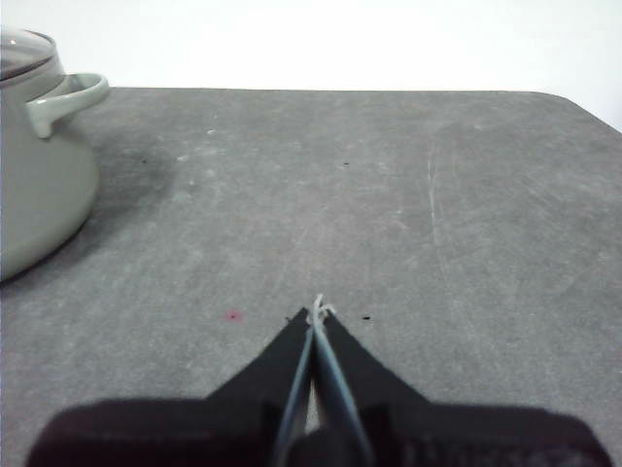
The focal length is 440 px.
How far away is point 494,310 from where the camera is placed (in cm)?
29.8

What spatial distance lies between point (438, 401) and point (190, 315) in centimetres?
16.2

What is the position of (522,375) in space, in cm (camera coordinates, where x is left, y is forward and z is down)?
(-11.8, 25.5, 8.3)

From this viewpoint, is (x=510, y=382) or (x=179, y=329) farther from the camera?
(x=179, y=329)

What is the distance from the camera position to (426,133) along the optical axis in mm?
565

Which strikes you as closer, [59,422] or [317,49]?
[59,422]

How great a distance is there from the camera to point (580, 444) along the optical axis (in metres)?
0.054

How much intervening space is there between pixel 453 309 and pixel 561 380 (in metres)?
0.074

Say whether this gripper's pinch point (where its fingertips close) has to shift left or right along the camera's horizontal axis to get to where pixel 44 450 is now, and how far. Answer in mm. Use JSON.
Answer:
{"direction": "left", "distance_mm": 34}

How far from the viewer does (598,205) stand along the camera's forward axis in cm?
41.8

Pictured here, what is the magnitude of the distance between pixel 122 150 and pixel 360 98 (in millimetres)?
359

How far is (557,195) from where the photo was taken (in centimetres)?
43.4

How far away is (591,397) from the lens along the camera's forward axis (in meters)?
0.243

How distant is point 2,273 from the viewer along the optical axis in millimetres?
288

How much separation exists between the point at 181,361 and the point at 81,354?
0.197 feet

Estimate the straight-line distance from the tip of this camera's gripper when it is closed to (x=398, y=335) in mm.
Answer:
167

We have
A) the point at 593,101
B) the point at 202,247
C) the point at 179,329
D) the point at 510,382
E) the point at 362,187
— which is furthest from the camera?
the point at 593,101

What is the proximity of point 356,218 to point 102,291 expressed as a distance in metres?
0.211

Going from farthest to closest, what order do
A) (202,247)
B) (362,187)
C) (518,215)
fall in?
(362,187)
(518,215)
(202,247)

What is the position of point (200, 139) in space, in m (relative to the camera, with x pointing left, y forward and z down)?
(0.144, 0.535, -0.113)

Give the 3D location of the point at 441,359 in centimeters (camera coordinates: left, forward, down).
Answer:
(-7.3, 26.2, 7.6)

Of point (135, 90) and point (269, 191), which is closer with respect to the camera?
point (269, 191)

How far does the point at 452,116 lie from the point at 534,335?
0.414m

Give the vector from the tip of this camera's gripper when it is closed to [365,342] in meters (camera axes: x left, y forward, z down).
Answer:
(-0.028, 0.149, 0.039)

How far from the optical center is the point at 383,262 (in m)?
0.341

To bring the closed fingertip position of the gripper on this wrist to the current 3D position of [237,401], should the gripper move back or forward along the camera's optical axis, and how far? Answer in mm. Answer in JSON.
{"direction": "back", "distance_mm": 65}

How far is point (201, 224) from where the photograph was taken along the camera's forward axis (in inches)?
14.93
